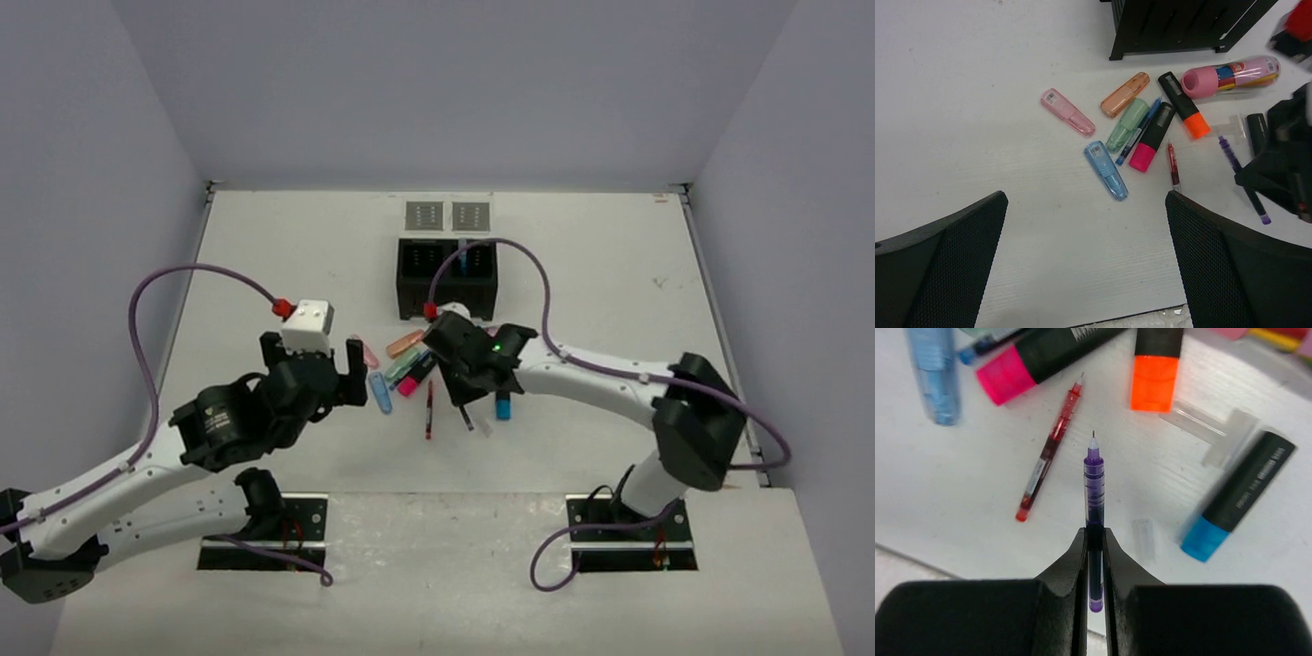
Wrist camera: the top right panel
1. The blue highlighter located at (1106, 169), relative to the gripper: left side or right side?
a. left
b. right
b. right
2. depth of the pink highlighter located at (1068, 113)
a. 0.167 m
b. 0.357 m
b. 0.357 m
3. Looking down from my wrist, is the salmon highlighter located at (1125, 94) off to my left?
a. No
b. Yes
a. No
4. In the direction the gripper is pointing, how far off is the salmon highlighter located at (1125, 94)?
a. 0.239 m
b. 0.113 m
a. 0.239 m
5. Which way is the pink highlighter located at (1068, 113) from the fingertips, left or right, and how far?
a. right 0.029 m
b. left 0.029 m
b. left 0.029 m
